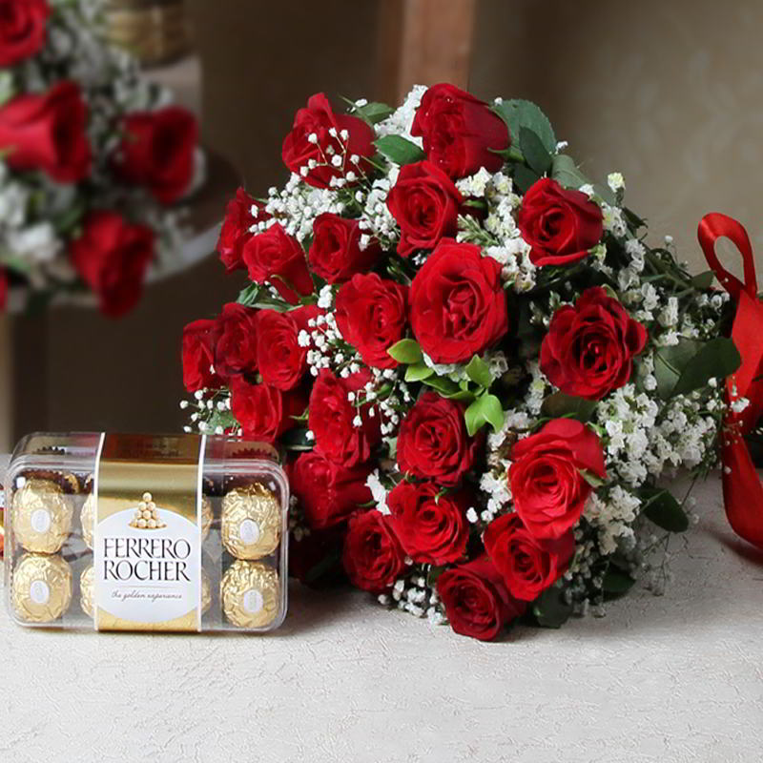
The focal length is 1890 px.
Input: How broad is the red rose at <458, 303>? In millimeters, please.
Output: 51 mm
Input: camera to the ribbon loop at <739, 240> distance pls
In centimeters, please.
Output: 121.0 cm
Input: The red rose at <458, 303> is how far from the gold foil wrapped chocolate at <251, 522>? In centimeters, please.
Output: 16.8 cm
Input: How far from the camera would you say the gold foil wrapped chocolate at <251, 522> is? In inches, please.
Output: 41.2 in
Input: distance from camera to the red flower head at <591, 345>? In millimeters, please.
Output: 1027 mm
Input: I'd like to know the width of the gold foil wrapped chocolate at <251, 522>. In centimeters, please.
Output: 3.2 cm
